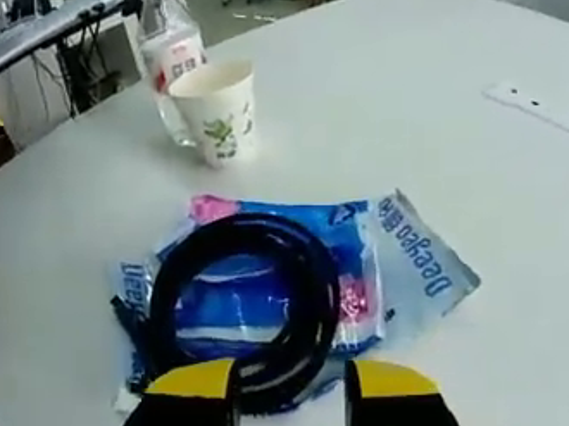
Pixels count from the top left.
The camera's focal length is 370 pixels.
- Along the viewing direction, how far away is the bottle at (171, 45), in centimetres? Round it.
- Seen from the camera, the bottle at (171, 45) lies at a depth of 29 centimetres.
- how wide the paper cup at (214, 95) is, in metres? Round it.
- The estimated width of the paper cup at (214, 95) is 0.06 metres.
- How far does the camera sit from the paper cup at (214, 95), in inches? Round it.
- The paper cup at (214, 95) appears at a camera distance of 11 inches.
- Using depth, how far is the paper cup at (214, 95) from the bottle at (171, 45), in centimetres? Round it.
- Going straight from the paper cup at (214, 95) to the bottle at (171, 45) covers 7 centimetres.
